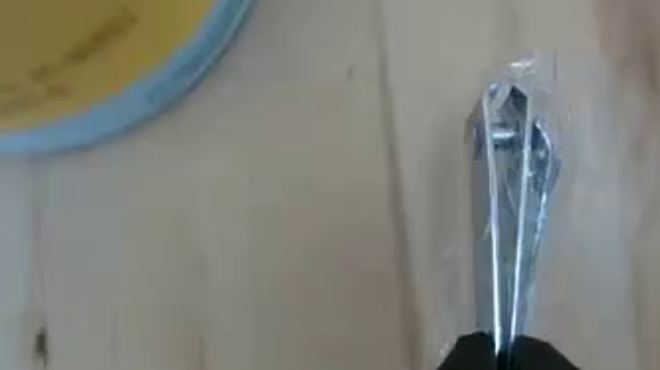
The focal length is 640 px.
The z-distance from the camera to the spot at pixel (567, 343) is twelve centimetres.
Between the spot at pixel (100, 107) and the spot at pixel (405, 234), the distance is six centimetres.
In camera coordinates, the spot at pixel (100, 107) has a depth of thirteen centimetres.
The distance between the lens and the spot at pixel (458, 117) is thirteen centimetres.
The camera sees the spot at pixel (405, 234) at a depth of thirteen centimetres.
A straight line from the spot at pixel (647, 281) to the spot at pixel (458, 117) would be five centimetres long.
